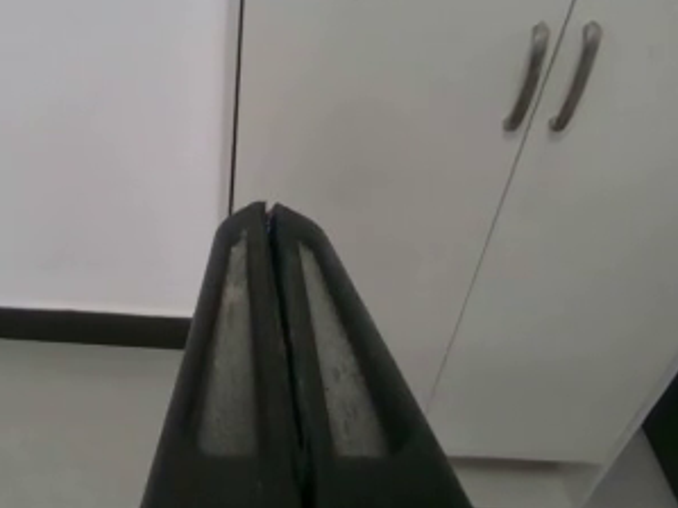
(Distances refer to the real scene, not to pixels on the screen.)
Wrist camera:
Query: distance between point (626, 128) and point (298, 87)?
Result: about 0.281m
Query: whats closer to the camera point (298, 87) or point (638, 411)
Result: point (298, 87)
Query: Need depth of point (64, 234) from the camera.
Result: about 1.047m
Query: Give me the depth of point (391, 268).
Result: about 0.758m
